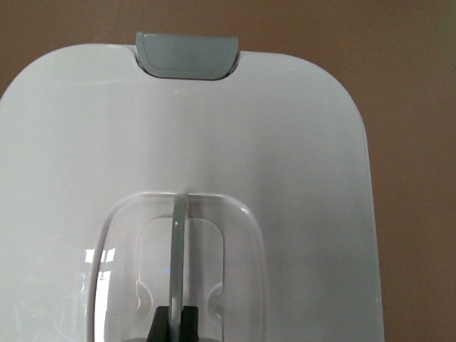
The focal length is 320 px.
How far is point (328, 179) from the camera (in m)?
0.20
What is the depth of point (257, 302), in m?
0.19
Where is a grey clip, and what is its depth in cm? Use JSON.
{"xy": [169, 56], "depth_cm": 20.3}
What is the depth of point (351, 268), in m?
0.19
